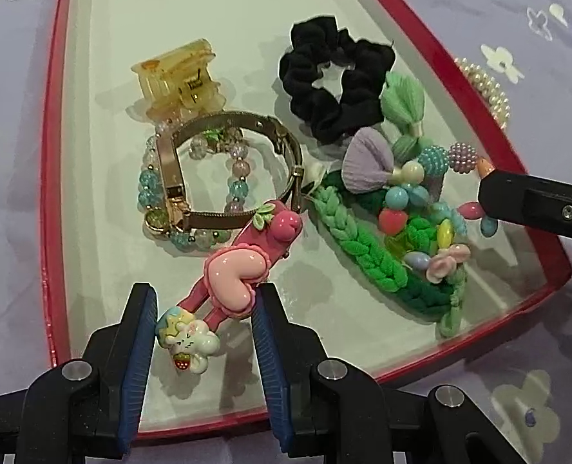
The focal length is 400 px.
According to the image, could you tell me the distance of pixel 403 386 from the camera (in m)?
0.140

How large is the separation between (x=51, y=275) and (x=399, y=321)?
0.132 m

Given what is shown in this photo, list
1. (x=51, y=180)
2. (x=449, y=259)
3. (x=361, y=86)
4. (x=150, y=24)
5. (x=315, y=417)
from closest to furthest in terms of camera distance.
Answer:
(x=315, y=417) → (x=51, y=180) → (x=449, y=259) → (x=361, y=86) → (x=150, y=24)

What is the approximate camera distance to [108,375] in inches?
2.93

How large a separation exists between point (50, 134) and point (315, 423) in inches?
5.64

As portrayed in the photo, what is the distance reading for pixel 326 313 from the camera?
15.3 cm

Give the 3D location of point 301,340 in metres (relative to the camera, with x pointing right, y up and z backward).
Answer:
(0.004, -0.026, -0.094)

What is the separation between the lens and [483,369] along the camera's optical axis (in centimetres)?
14.6

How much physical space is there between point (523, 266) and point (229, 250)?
0.154 m

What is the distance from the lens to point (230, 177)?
0.170 metres

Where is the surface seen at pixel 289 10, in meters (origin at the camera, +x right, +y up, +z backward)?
(0.008, 0.144, -0.234)

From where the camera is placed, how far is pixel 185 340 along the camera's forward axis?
0.110m

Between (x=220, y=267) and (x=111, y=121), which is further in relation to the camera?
(x=111, y=121)

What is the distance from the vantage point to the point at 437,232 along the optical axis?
0.155m

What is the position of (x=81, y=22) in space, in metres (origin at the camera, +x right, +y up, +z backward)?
(-0.120, 0.128, -0.194)

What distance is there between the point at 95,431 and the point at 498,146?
0.207 m

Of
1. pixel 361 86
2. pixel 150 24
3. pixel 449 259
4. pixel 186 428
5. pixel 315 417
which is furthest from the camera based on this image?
pixel 150 24

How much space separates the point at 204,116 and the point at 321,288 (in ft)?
0.288

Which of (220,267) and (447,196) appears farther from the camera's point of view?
(447,196)

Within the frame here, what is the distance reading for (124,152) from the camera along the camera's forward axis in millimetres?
164

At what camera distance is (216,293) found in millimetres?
115

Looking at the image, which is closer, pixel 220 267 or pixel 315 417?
pixel 315 417

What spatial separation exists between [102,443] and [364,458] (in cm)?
4.8
